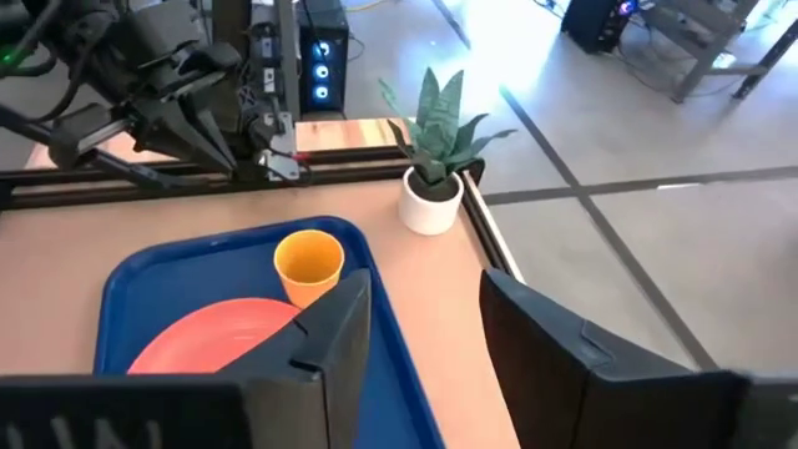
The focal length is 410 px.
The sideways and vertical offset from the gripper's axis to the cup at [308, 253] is 12 cm left and 16 cm down.
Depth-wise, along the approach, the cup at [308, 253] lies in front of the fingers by 37 cm.
